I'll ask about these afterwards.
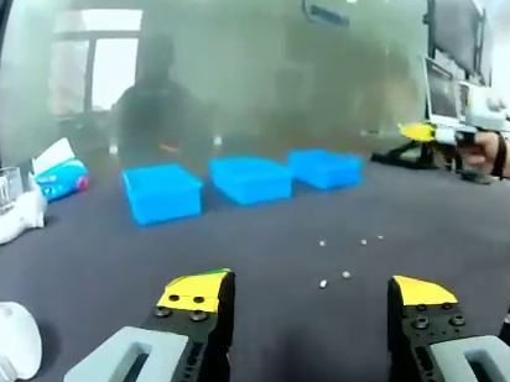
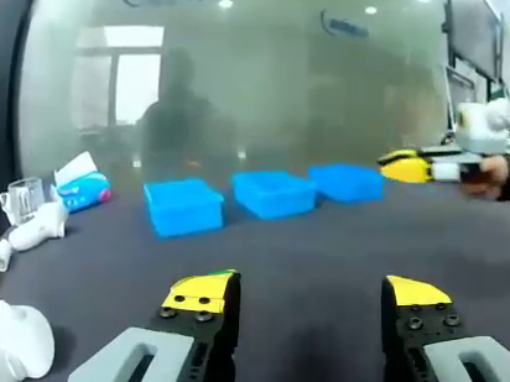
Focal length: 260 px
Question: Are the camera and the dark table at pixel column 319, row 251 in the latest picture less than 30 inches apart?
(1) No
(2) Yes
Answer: 2

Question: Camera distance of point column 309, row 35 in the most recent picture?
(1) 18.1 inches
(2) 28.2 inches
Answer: 2

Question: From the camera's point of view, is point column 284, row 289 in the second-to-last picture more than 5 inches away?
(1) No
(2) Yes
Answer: 2

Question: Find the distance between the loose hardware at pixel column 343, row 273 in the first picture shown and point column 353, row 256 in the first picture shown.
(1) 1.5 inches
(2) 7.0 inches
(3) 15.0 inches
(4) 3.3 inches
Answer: 1

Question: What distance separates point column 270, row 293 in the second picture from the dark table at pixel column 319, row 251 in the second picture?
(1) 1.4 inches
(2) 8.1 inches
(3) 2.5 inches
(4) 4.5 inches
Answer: 4

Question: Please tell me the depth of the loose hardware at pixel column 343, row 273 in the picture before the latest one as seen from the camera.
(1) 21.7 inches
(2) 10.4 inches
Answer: 2

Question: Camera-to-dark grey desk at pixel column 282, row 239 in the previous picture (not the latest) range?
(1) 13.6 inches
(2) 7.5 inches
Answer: 1

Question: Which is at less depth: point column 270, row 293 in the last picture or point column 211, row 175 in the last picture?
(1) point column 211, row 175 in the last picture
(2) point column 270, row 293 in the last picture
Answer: 2

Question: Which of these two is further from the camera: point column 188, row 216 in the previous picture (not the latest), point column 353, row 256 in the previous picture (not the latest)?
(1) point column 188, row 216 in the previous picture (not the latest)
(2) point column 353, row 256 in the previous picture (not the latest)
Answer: 1

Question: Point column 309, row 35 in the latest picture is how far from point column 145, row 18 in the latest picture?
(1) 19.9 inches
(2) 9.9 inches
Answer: 1

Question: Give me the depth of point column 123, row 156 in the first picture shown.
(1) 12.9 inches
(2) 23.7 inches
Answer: 2

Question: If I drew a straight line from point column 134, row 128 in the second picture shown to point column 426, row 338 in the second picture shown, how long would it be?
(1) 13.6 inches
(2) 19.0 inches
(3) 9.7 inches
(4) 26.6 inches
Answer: 4

